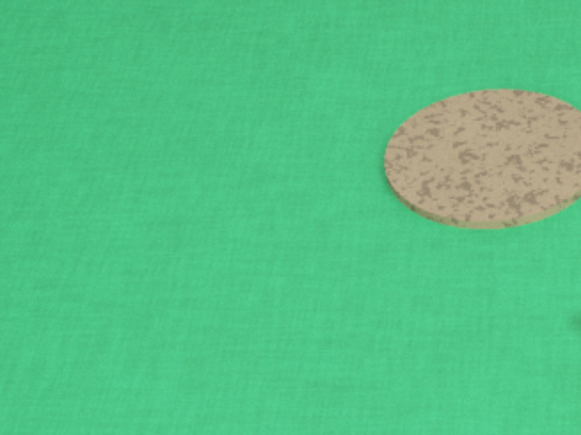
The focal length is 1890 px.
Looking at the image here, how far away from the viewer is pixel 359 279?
0.706 m

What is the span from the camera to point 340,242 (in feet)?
2.378

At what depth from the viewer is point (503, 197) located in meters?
0.726

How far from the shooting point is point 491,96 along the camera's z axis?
0.779 m

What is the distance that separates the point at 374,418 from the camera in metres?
0.649

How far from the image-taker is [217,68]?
82.9cm
